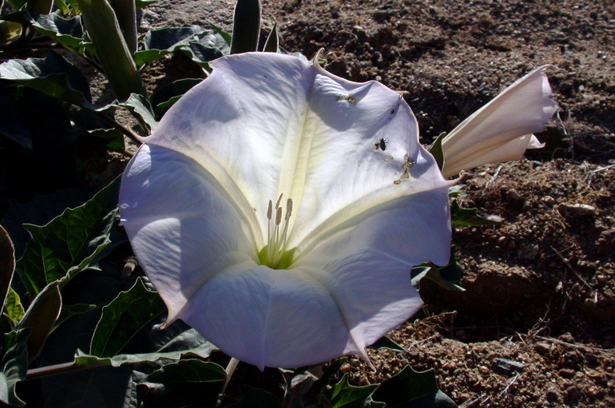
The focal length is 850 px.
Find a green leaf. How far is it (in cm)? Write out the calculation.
Pixel: (144, 356)
Endpoints: (75, 362), (216, 348)
Size in pixels = sqrt((216 - 75)^2 + (362 - 348)^2) = 142 px
True size ≈ 5.8 cm
Depth = focal length * true size / size in pixels = 850 * 5.8 / 142 = 34.7 cm
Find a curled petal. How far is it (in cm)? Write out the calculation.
Pixel: (501, 125)
Endpoints: (442, 171), (550, 87)
Size in pixels = sqrt((550 - 442)^2 + (171 - 87)^2) = 137 px
True size ≈ 6.6 cm
Depth = focal length * true size / size in pixels = 850 * 6.6 / 137 = 40.9 cm
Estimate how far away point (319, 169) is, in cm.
37.6
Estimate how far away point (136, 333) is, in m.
0.37
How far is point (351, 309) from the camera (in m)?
0.32
